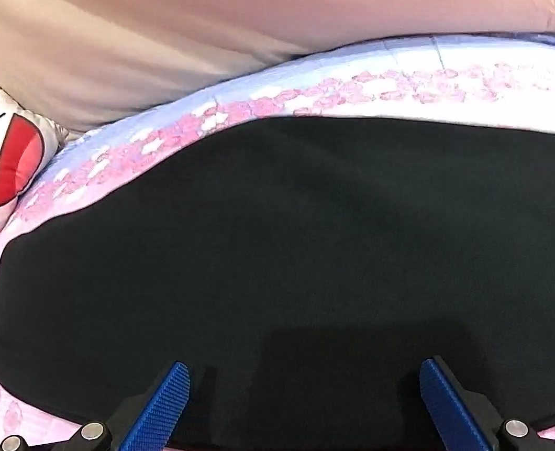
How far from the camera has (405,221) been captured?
166mm

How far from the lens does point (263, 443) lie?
0.362 ft

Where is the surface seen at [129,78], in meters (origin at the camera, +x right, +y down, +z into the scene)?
(-0.243, -0.246, 0.453)

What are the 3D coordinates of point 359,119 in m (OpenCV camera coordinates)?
(0.060, -0.081, 0.229)

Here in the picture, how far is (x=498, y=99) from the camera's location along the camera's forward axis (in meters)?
0.25

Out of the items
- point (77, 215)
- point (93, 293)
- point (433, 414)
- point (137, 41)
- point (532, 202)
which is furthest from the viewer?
point (137, 41)

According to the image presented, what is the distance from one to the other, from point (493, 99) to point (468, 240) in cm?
20.9

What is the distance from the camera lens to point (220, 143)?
23.9 centimetres

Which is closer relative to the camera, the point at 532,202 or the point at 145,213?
the point at 532,202

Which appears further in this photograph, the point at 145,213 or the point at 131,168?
the point at 131,168

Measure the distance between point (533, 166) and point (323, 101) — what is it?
221 mm

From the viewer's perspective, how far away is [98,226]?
0.24 m

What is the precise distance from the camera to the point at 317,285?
0.15 meters

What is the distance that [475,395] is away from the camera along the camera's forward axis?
2.88 inches

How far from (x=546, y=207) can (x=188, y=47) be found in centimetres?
46.7

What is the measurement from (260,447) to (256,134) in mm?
204

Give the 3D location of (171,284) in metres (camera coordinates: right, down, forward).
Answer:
(-0.062, 0.033, 0.180)

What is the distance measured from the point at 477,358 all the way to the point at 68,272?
0.903 ft

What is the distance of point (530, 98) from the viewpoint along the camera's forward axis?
244mm

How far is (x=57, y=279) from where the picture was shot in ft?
0.72

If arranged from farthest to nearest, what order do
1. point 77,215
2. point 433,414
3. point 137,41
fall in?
point 137,41 > point 77,215 > point 433,414

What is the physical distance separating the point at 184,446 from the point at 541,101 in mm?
412

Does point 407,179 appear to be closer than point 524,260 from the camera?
No
